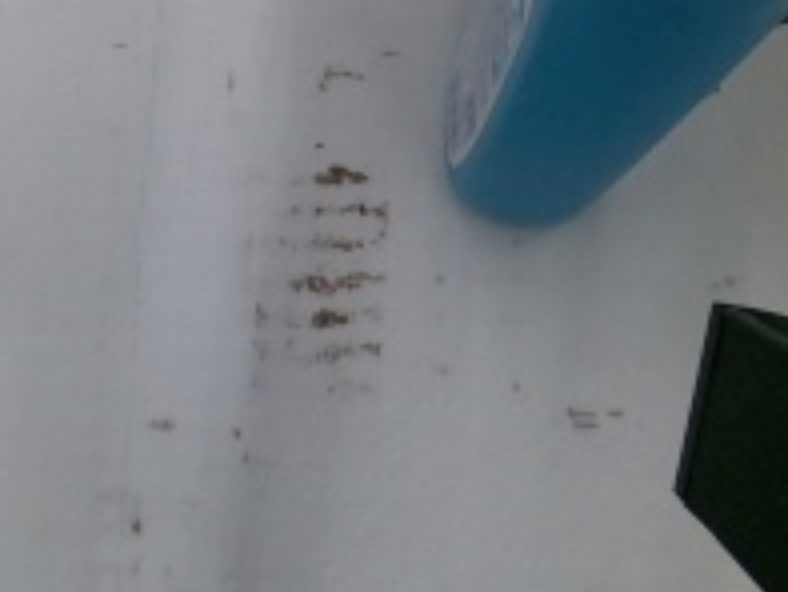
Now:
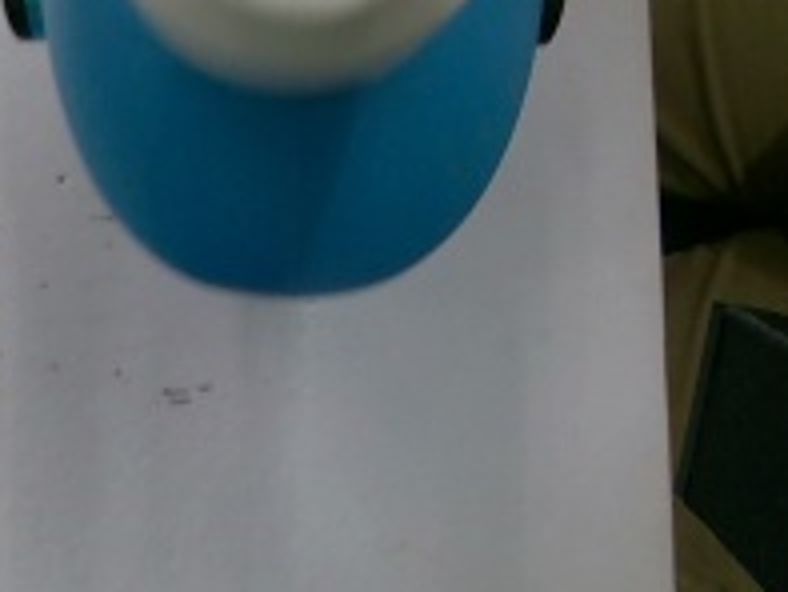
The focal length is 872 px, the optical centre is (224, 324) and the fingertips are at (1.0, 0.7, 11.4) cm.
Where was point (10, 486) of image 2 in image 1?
[376, 500]
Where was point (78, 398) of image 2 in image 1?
[466, 408]
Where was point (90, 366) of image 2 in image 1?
[484, 373]
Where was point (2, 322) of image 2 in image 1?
[387, 313]
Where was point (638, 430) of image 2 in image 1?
out of view
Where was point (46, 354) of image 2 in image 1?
[434, 354]
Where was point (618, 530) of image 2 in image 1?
out of view
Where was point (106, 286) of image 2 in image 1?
[511, 286]
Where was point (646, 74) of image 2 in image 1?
out of view
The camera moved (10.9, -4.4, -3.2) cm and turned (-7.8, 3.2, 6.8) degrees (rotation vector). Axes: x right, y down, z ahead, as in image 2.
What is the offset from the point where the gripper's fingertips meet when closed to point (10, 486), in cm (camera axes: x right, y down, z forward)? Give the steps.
Match in image 1: (376, 500)
Lens distortion: small
With the camera's turn undone = (376, 500) rotated by (7.8, -3.2, -6.8) degrees = (336, 363)
Disparity in x = 336 - 10 = 326 px
Pixels from centre = 336 - 224 = 112 px
Depth = (focal length * move right - pixels from centre * move ahead) / disparity = (872 * 10.9 - 112 * (-3.2)) / 326 = (9504.8 - (-358.4)) / 326 = 9863.2 / 326 = 30.3 cm
Right of the camera = (x - centre x) * depth / focal length = (10 - 224) * 30.3 / 872 = -7.4 cm
Down from the camera = (y - centre y) * depth / focal length = (486 - 324) * 30.3 / 872 = 5.6 cm
Offset = (right, down, depth) - fingertips = (-7.4, 5.6, 30.3) - (1.0, 0.7, 11.4) = (-8.4, 4.9, 18.9) cm
Between the fingers? no
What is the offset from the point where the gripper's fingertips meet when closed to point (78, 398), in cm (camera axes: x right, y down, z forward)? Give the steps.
Match in image 1: (466, 408)
Lens distortion: small
With the camera's turn undone = (466, 408) rotated by (7.8, -3.2, -6.8) degrees = (415, 263)
Disparity in x = 415 - 78 = 337 px
Pixels from centre = 415 - 224 = 191 px
Depth = (focal length * move right - pixels from centre * move ahead) / disparity = (872 * 10.9 - 191 * (-3.2)) / 337 = (9504.8 - (-611.2)) / 337 = 10116 / 337 = 30.0 cm
Right of the camera = (x - centre x) * depth / focal length = (78 - 224) * 30.0 / 872 = -5.0 cm
Down from the camera = (y - centre y) * depth / focal length = (398 - 324) * 30.0 / 872 = 2.5 cm
Offset = (right, down, depth) - fingertips = (-5.0, 2.5, 30.0) - (1.0, 0.7, 11.4) = (-6.0, 1.8, 18.6) cm
Between the fingers? no
